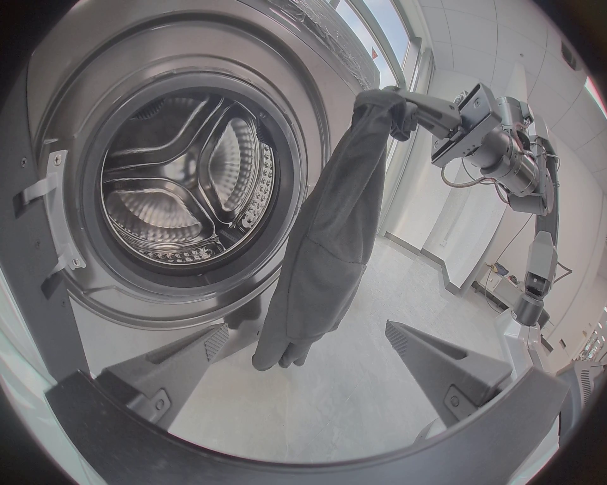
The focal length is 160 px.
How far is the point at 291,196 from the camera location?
0.977 feet

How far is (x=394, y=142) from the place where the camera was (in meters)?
1.67

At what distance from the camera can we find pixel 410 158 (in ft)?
5.86

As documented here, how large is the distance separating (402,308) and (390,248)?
121.8 centimetres

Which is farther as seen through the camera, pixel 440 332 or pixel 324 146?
pixel 440 332

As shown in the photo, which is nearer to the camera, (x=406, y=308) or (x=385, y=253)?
(x=406, y=308)

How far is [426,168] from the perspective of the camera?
171.8 cm

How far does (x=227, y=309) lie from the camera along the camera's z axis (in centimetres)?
31.1

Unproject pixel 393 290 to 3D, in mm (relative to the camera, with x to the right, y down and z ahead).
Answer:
(649, 350, 1082)

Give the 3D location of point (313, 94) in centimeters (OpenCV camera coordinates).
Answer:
(1.6, -23.0, 20.2)

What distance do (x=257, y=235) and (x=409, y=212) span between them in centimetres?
229.8

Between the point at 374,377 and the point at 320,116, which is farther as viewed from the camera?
the point at 374,377

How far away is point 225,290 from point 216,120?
43.3 cm

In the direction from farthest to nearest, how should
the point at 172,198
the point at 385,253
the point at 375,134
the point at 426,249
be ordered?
the point at 426,249 → the point at 385,253 → the point at 172,198 → the point at 375,134

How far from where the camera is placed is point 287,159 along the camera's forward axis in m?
0.26

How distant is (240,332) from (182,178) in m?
0.44

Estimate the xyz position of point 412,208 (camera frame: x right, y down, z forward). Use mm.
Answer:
(1475, -460, 1965)

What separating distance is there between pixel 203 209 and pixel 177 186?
0.11 meters

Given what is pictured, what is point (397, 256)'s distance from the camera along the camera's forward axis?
1.79m

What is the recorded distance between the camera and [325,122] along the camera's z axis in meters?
0.25

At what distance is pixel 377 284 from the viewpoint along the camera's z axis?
109.2cm

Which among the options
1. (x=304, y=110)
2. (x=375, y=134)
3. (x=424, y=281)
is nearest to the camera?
(x=375, y=134)

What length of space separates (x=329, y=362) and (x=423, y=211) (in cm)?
221.5
